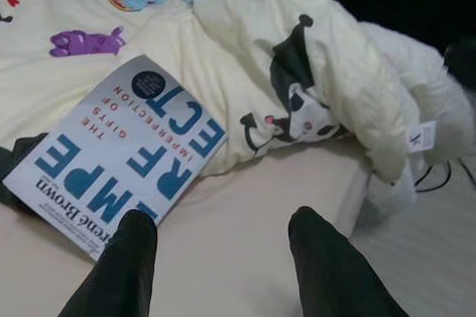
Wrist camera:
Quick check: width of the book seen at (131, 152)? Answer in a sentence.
The book seen at (131, 152) measures 18.5 cm across.
